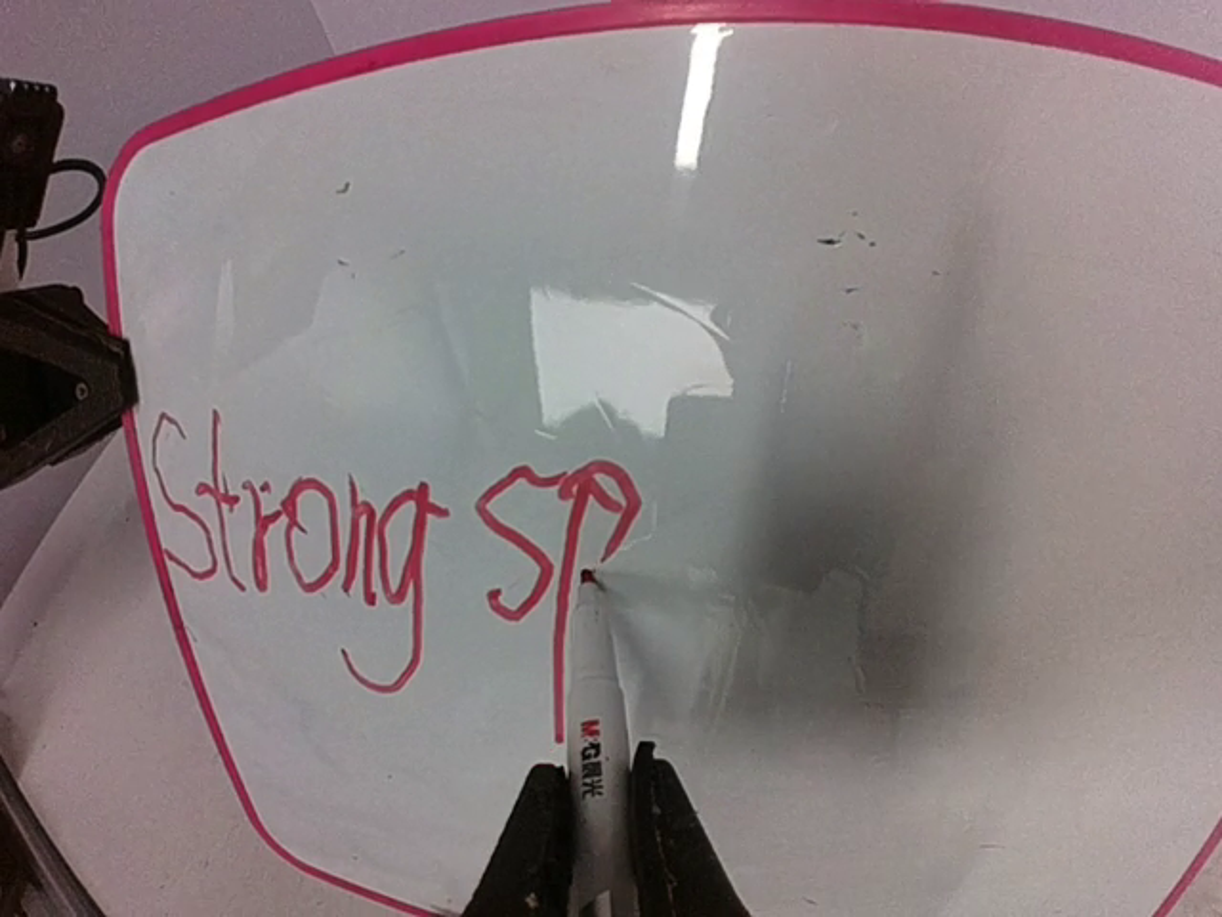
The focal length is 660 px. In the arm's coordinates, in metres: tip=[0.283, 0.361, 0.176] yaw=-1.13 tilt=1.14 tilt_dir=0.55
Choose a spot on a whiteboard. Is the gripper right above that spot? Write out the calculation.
Whiteboard: pixel (812, 325)
Going straight down, the gripper lands at: (612, 785)
Gap right in the image ≈ 0.044 m
Gap up in the image ≈ 0.075 m
Image right, in the arm's axes = (cos(yaw), sin(yaw)) = (cos(-1.13), sin(-1.13)) = (0.427, -0.904)
Image up, in the arm's axes = (-sin(yaw), cos(yaw)) = (0.904, 0.427)
Move = gap right × image right + gap up × image up = 0.044 × (0.427, -0.904) + 0.075 × (0.904, 0.427) = (0.087, -0.008) m
New position = tip + move = (0.283, 0.361) + (0.087, -0.008) = (0.370, 0.353) m
Distance to move = √(0.087² + (-0.008)²) = 0.087 m
Lined up (within 0.02 m)? 0.087 ≥ 0.02, so no
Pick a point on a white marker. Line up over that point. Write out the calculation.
White marker: pixel (604, 893)
Going straight down, the gripper lands at: (612, 785)
Gap right in the image ≈ 0.003 m
Gap up in the image ≈ -0.018 m
Image right, in the arm's axes = (cos(yaw), sin(yaw)) = (cos(-1.13), sin(-1.13)) = (0.427, -0.904)
Image up, in the arm's axes = (-sin(yaw), cos(yaw)) = (0.904, 0.427)
Move = gap right × image right + gap up × image up = 0.003 × (0.427, -0.904) + (-0.018) × (0.904, 0.427) = (-0.015, -0.010) m
New position = tip + move = (0.283, 0.361) + (-0.015, -0.010) = (0.268, 0.351) m
Distance to move = √((-0.015)² + (-0.010)²) = 0.018 m
Lined up before moving (within 0.02 m)? 0.018 < 0.02, so yes
